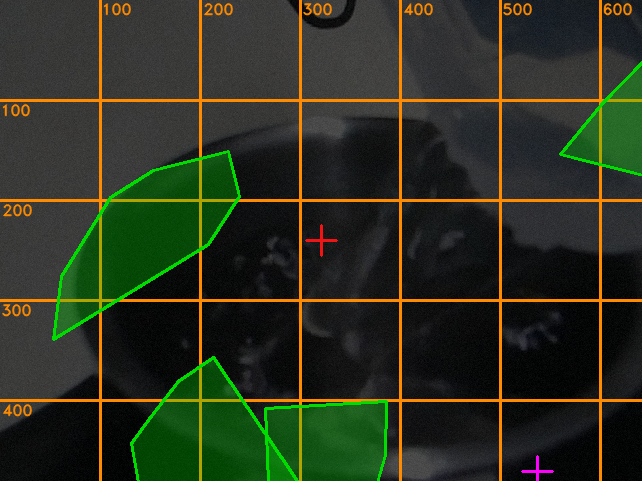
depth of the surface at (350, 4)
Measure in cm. Roughly 48.8 cm
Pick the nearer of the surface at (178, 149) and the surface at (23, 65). The surface at (178, 149)
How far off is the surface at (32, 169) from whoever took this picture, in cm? Roughly 28.9 cm
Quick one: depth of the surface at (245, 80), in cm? Roughly 37.3 cm
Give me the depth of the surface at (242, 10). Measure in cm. Roughly 46.4 cm
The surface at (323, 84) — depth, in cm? Roughly 37.7 cm
